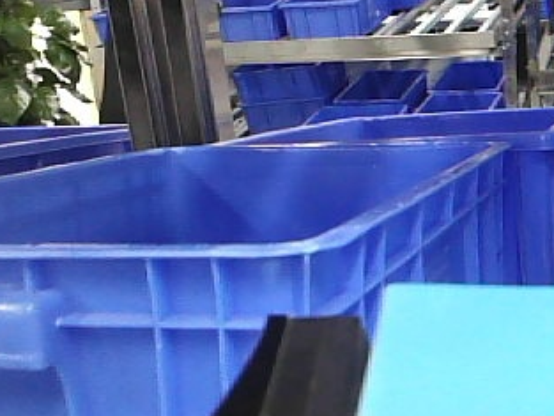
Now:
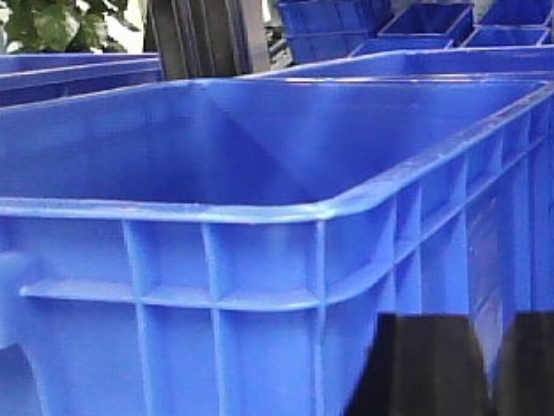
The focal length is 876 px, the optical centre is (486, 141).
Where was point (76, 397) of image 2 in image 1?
[98, 411]
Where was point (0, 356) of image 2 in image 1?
[33, 378]
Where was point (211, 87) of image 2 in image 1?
[185, 155]
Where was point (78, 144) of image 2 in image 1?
[67, 208]
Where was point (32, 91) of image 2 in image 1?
[7, 162]
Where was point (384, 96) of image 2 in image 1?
[346, 159]
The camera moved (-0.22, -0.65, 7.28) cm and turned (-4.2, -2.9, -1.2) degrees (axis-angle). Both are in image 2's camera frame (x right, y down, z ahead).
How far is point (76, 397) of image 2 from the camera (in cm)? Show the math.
Same point in image 1: (98, 411)
Lens distortion: small
With the camera's turn undone = (98, 411) rotated by (4.2, 2.9, 1.2) degrees = (152, 330)
Parallax in x = 152 - 76 = 76 px
Pixels from centre = 152 - 486 = -334 px
Depth = (focal length * move right - pixels from centre * move ahead) / parallax = (876 * (-0.22) - (-334) * 7.28) / 76 = (-192.72 - (-2431.52)) / 76 = 2238.8 / 76 = 29.5 cm
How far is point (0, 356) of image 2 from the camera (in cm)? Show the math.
Same point in image 1: (33, 378)
Lens distortion: too large to triangulate
Depth: about 29.3 cm
